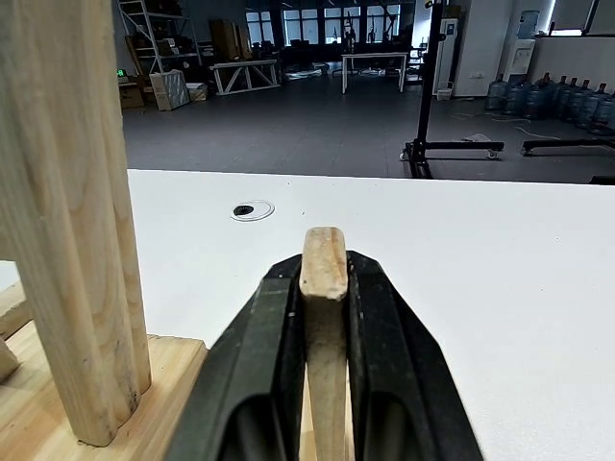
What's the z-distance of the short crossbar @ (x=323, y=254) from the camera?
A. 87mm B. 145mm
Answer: A
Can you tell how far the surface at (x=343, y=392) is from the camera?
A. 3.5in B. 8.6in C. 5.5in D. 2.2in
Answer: A
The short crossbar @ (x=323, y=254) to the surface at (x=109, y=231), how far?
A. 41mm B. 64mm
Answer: B
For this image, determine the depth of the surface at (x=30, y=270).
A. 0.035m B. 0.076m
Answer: B
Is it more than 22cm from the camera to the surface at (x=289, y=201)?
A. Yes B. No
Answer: A
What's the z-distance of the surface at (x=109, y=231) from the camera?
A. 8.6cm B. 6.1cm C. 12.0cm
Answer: A
